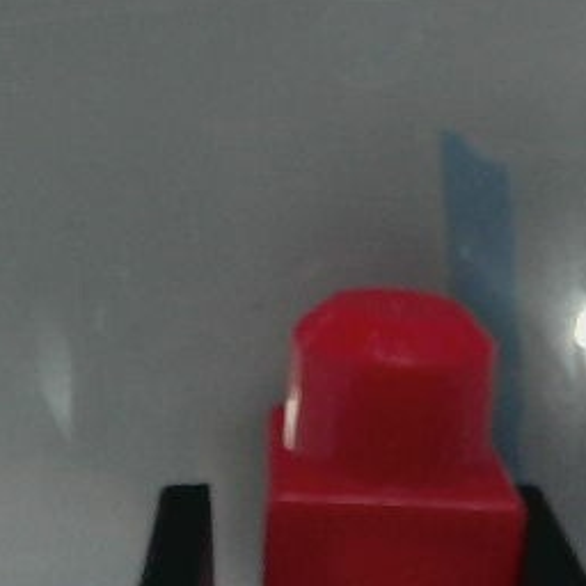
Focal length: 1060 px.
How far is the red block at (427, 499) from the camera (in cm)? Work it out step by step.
True size ~ 3.1 cm
Endpoints: (271, 494), (520, 503)
Size in pixels = sqrt((520 - 271)**2 + (503 - 494)**2) = 249 px
Depth = focal length * true size / size in pixels = 1060 * 3.1 / 249 = 13.2 cm
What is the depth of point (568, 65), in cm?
15.4
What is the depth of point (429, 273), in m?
0.158
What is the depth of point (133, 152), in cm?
15.5
